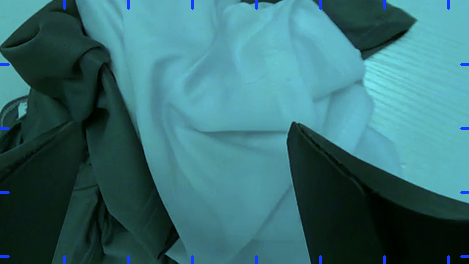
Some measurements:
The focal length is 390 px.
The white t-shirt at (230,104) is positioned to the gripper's right.
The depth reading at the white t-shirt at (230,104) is 8 inches.
